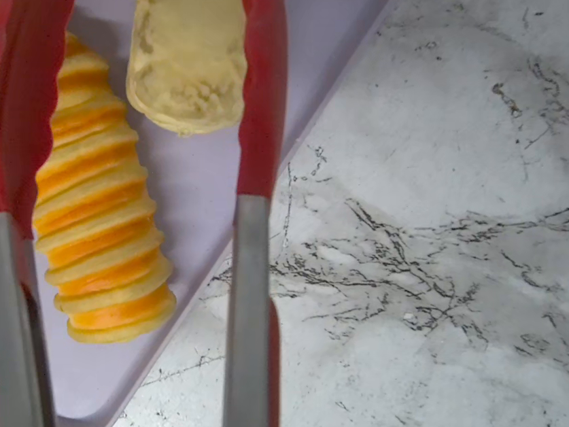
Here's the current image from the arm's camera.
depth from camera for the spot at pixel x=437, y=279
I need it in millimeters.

271 millimeters

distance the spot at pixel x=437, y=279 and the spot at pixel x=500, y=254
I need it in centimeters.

3.2 centimeters

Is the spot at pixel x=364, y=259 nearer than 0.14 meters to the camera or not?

No

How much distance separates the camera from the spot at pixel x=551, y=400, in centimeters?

28.4 centimeters

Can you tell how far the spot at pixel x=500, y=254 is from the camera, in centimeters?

27.6 centimeters

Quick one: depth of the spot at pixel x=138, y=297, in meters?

0.202 meters

